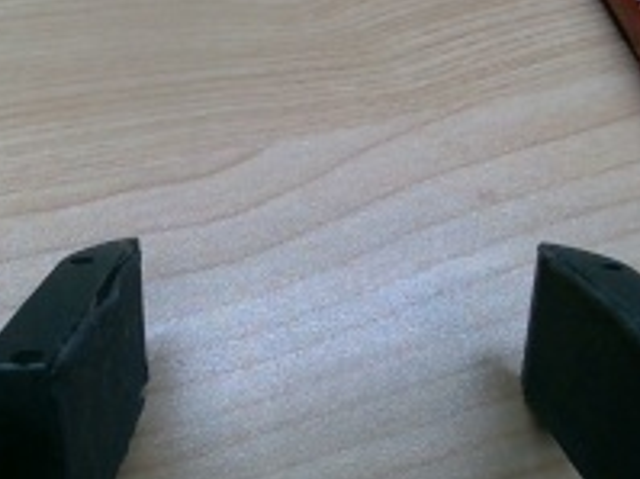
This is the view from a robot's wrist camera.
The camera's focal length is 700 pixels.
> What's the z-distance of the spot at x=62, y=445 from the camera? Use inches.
2.5
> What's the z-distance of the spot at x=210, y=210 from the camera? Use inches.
4.9
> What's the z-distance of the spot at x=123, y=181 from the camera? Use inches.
4.9
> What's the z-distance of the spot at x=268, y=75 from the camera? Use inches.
5.5
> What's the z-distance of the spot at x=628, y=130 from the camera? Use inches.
5.5
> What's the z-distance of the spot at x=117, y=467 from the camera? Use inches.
3.1
